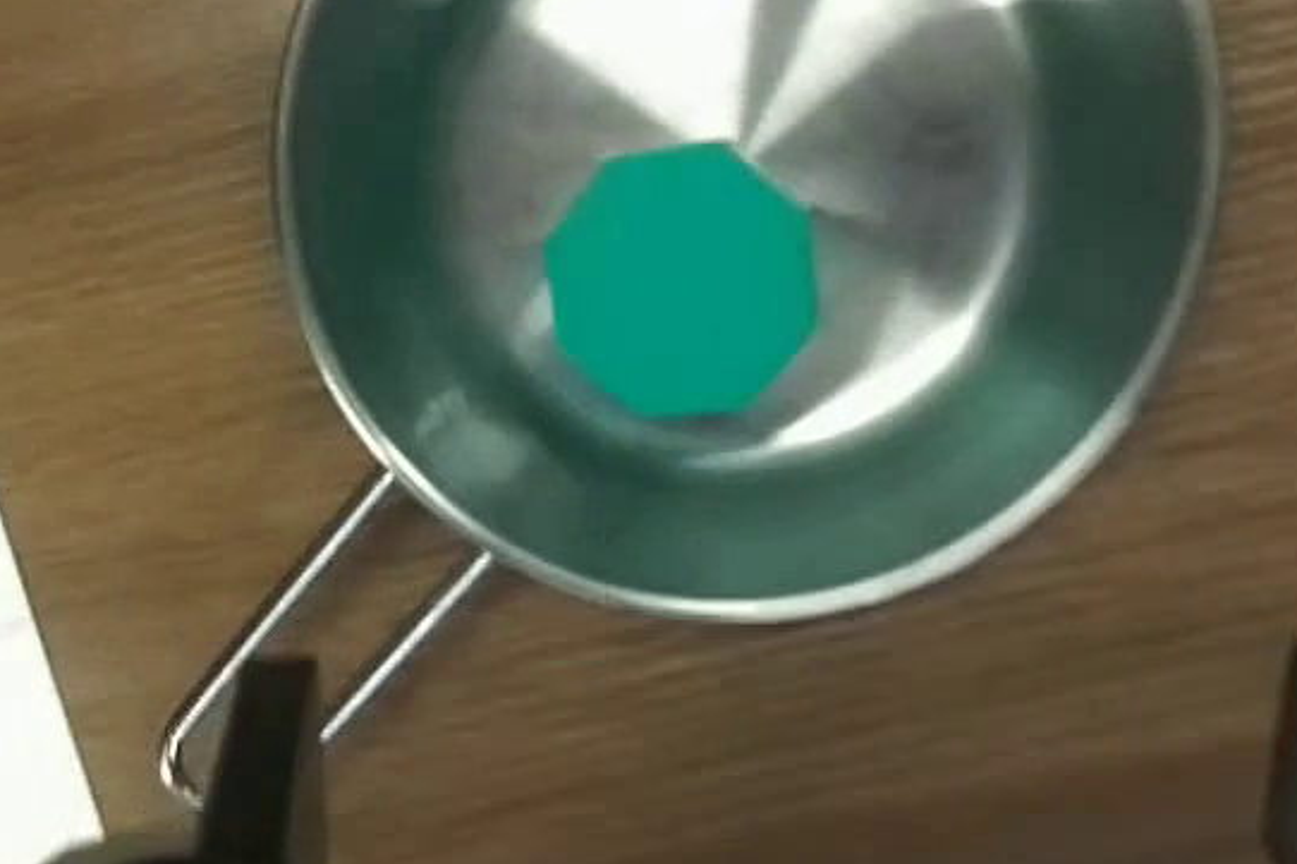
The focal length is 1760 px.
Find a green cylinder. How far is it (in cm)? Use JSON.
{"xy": [685, 283], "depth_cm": 29.1}
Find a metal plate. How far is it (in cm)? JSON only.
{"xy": [733, 22], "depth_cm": 28.2}
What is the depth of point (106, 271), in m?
0.310
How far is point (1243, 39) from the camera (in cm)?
27.3
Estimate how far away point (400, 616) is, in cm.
31.5
